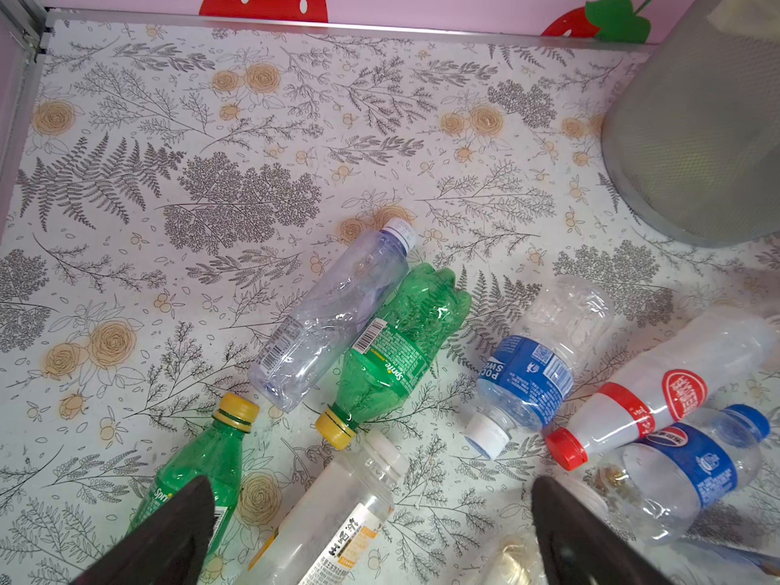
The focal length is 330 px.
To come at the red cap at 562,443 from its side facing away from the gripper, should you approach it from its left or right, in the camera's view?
right

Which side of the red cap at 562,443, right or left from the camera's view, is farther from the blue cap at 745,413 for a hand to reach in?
left

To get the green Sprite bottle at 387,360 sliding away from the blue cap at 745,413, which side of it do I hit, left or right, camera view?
right

